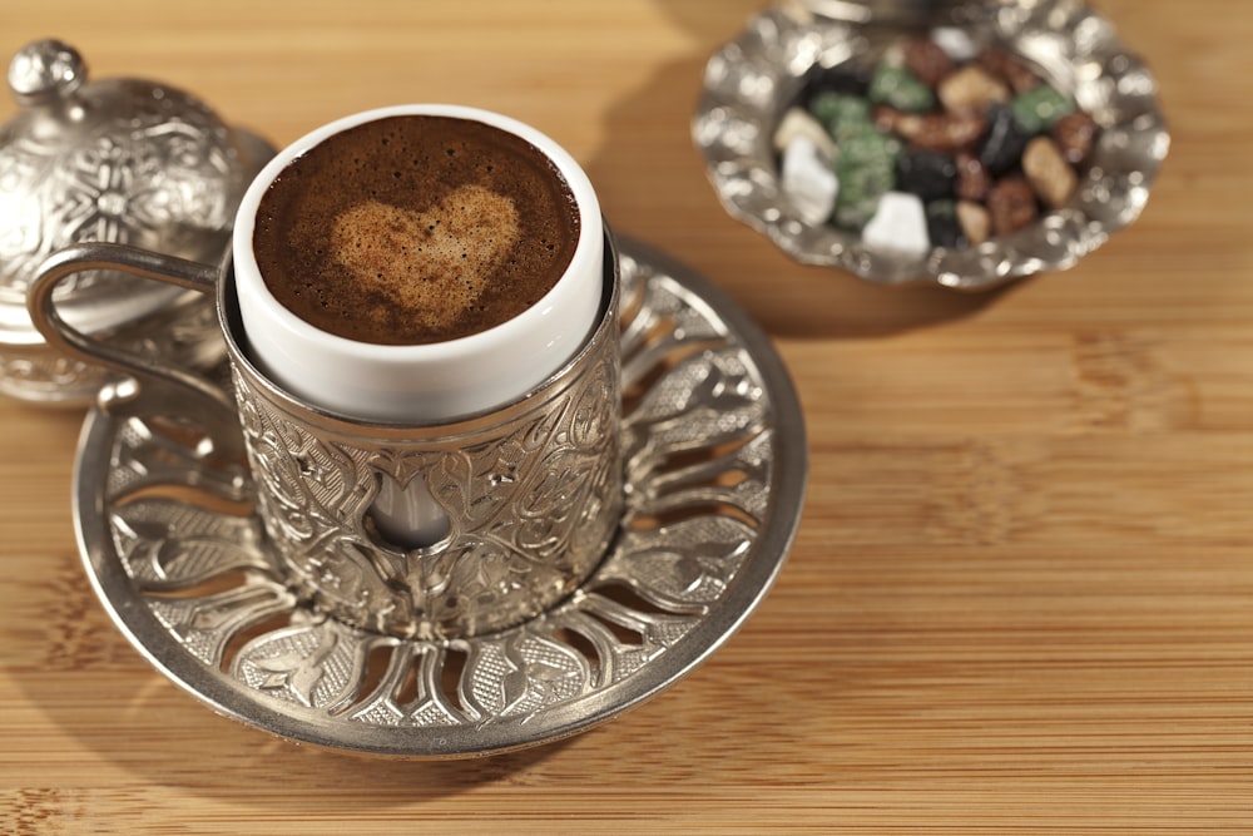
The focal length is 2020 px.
[request] Would the decorative metal saucer at <505, 677> make it through a 200 mm-wide passage? (Y/N)
[reply] Y
[request] From this photo, how wide is the white ceramic cup at <436, 362>?
[reply] Approximately 52 mm.
[request] Determine whether the green candy piece at <863, 176> is wider than 30 mm. (Y/N)
[reply] N
[request] In the real world, how wide is the coffee cup at <405, 371>?
[reply] About 66 mm, judging by the image.
[request] Need the green candy piece at <863, 176>'s length.
[reply] It's 20 mm long.
[request] Compute the norm of the vector from the brown candy piece at <932, 128> to the white ceramic cup at <436, 362>.
[reply] It's about 163 mm.
[request] What is the length of the brown candy piece at <932, 128> at its widest or tallest, whichever is longer?
[reply] Somewhere around 22 mm.
[request] Between the green candy piece at <863, 176> and the decorative metal saucer at <505, 677>, how far is it?
[reply] Straight line: 141 mm.
